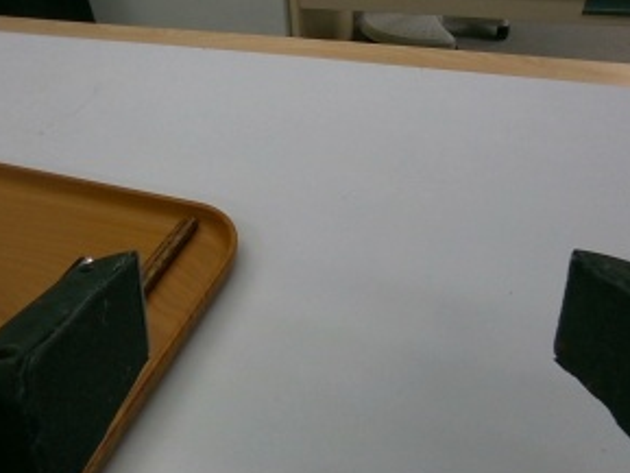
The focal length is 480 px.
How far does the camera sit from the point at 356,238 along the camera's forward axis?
0.769 feet

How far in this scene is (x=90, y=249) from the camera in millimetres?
236

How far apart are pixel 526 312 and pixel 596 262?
0.12 meters

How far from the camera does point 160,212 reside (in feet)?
0.82

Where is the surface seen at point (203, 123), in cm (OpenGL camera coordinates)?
(-7.8, 7.9, -33.2)

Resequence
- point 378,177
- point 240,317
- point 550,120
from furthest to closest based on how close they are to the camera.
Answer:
point 550,120 > point 378,177 > point 240,317

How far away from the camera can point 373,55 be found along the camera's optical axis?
450mm

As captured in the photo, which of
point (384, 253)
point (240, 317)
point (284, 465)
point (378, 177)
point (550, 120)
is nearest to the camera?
point (284, 465)

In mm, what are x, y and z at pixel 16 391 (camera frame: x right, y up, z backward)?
(-37, -19, -58)

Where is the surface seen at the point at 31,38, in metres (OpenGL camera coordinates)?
(-0.295, 0.207, -0.489)

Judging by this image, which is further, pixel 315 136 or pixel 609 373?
pixel 315 136

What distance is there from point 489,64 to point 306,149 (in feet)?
0.73

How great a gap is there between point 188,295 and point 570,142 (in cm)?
23.8

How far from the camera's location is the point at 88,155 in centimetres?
30.8

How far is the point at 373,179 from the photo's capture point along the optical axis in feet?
0.89

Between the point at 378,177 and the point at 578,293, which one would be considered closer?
the point at 578,293

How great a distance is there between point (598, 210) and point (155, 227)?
22.6cm

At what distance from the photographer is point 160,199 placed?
24.8 centimetres

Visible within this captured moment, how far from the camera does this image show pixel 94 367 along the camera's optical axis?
0.07m

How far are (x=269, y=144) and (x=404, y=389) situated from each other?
0.19 meters

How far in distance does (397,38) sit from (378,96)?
1.53 meters

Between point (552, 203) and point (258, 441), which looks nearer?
point (258, 441)

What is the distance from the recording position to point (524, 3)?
3.977 feet
